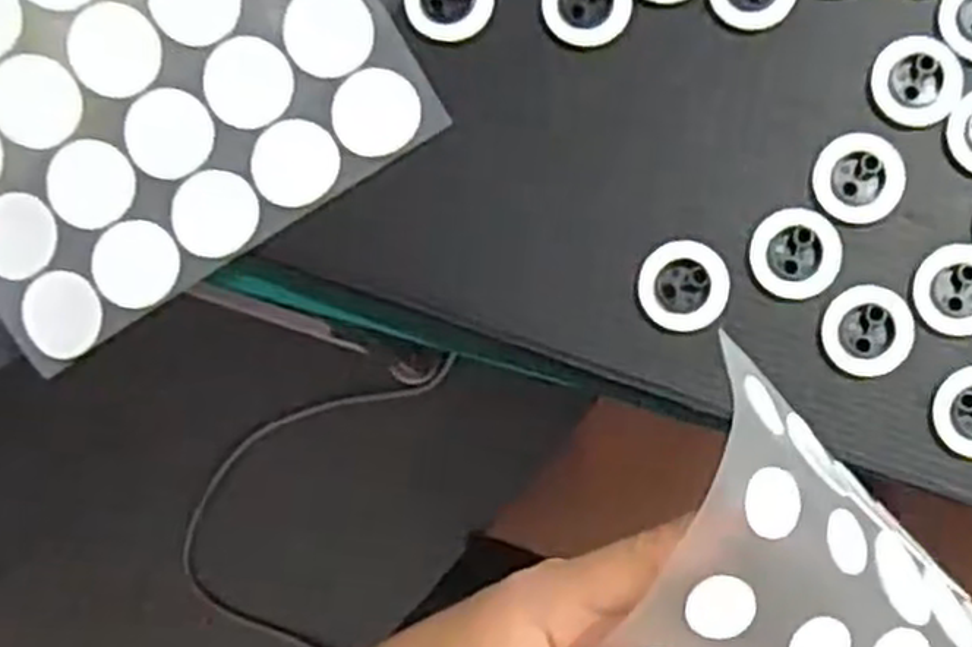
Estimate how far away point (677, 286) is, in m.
0.315
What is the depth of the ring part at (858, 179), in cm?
31.7
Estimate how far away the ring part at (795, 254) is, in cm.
31.7
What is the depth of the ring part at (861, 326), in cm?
31.6
